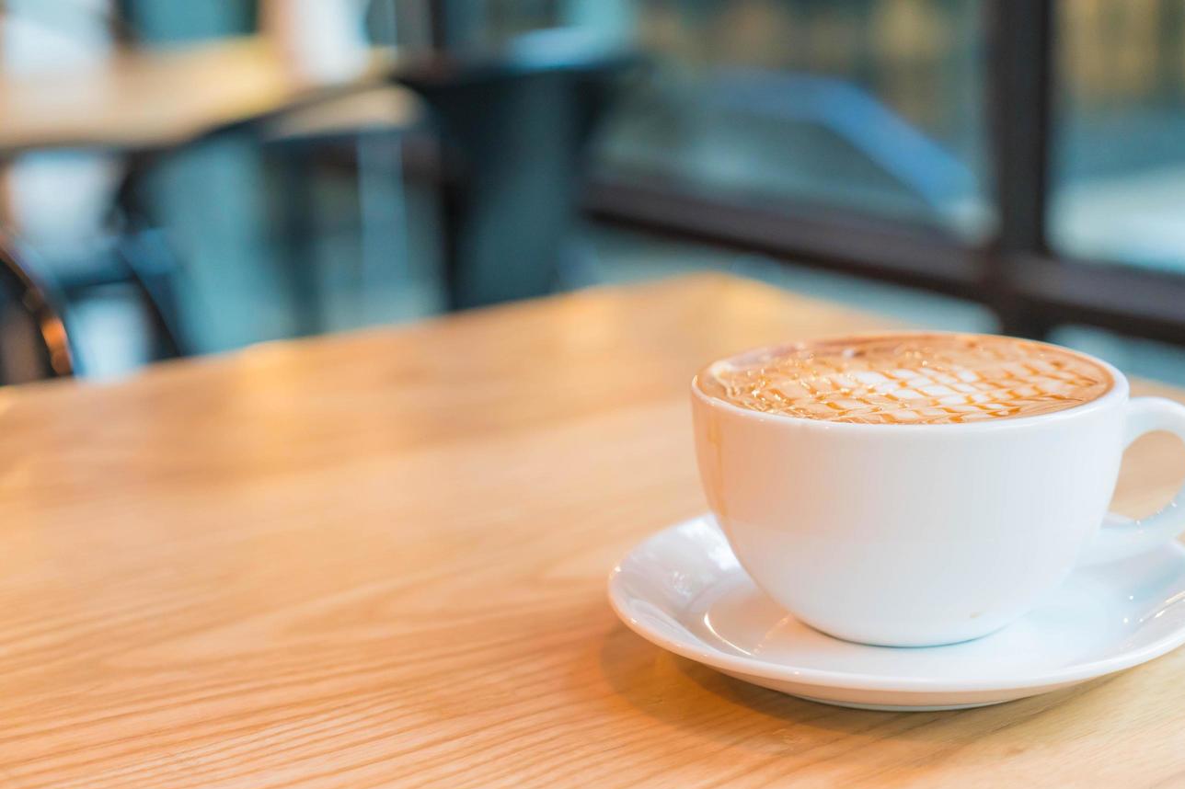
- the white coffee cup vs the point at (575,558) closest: the white coffee cup
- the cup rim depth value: 52.1 cm
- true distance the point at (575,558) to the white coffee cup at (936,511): 16.7 cm
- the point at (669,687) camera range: 56.4 cm
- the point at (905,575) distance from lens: 53.4 cm
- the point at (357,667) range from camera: 58.4 cm
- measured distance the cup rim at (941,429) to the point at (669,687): 10.3 cm
